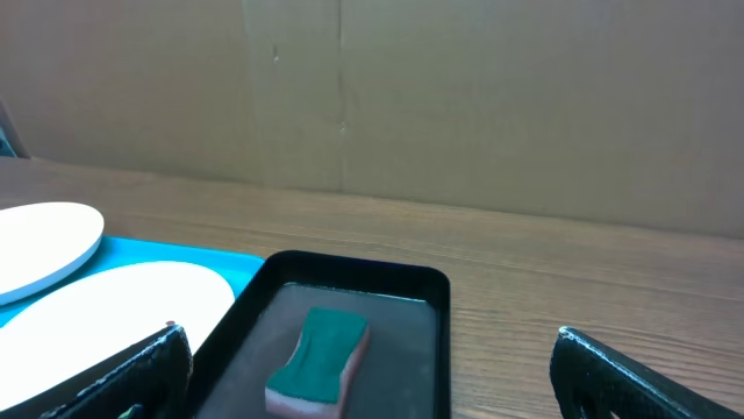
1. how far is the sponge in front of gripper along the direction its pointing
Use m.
0.118 metres
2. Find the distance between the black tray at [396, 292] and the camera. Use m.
0.394 metres
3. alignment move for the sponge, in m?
left 0.043 metres, then down 0.153 metres
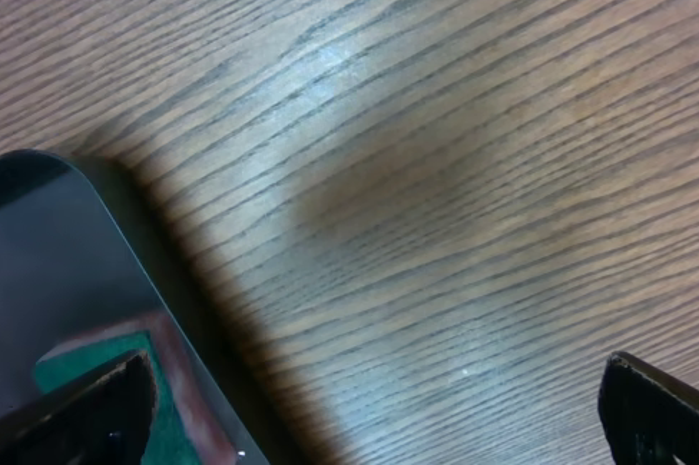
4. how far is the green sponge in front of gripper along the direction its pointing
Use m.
0.086 metres
